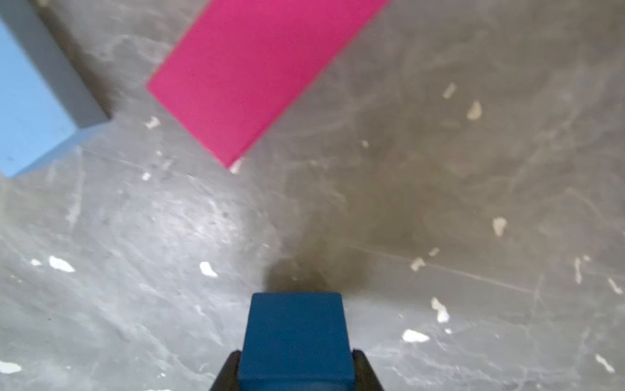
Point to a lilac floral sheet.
I'd need a view that shows the lilac floral sheet, and this one doesn't.
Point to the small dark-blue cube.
<295, 368>
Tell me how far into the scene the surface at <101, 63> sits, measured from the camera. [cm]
That's 8.4 cm.
